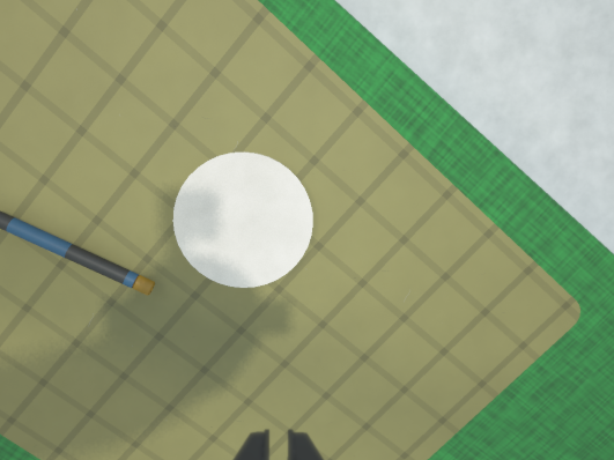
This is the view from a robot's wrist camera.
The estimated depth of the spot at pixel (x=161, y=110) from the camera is 28.6 cm.
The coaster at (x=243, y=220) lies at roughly 30.5 cm from the camera.
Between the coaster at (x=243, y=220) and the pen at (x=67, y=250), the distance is 11.7 cm.
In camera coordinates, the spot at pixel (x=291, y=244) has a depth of 31.2 cm.
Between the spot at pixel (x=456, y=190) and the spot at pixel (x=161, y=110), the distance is 20.2 cm.
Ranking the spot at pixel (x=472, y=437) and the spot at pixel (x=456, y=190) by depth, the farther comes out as the spot at pixel (x=472, y=437).
